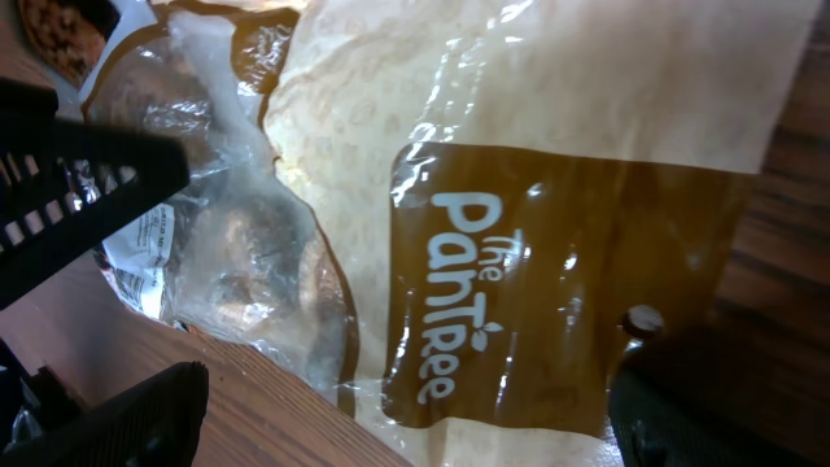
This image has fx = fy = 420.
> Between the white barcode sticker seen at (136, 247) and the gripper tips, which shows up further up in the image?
The white barcode sticker seen at (136, 247).
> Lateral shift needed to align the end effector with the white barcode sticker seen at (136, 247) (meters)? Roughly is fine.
Left by 0.10 meters.
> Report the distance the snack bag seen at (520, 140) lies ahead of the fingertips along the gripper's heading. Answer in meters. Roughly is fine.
0.01 meters.
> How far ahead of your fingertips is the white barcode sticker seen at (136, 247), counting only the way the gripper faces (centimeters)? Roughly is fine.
6 centimeters.
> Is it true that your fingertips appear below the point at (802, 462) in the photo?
No.
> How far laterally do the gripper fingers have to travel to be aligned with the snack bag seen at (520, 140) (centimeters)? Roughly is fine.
Right by 2 centimeters.
